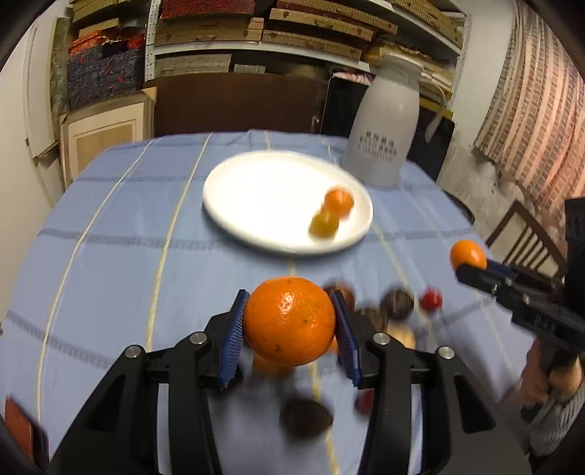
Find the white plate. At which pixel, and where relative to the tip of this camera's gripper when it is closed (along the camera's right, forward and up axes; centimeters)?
(255, 197), offset (-5.3, 21.6, 10.3)

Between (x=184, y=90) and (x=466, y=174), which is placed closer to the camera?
(x=184, y=90)

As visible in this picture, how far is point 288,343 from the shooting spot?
0.275ft

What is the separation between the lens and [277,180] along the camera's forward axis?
39.0 cm

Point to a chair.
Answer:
(519, 234)

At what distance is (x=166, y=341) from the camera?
0.177m

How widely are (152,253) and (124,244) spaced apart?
0.050m

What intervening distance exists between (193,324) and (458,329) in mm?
330

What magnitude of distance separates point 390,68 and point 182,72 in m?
1.009

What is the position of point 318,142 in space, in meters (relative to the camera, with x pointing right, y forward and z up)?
(0.080, 0.577, 0.271)

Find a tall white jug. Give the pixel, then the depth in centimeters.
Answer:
(384, 145), 39.3 centimeters

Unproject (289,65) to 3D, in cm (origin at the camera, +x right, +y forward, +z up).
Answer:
(-0.1, 92.4, 92.5)

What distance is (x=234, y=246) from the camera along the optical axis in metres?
0.275

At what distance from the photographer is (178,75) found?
76.4 centimetres

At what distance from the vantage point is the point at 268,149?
502mm

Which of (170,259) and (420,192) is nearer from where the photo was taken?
(170,259)

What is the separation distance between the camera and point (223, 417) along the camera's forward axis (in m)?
0.140

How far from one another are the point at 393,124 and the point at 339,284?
340mm

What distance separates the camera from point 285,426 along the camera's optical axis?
0.427 ft

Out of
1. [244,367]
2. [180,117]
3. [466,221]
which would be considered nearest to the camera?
[244,367]
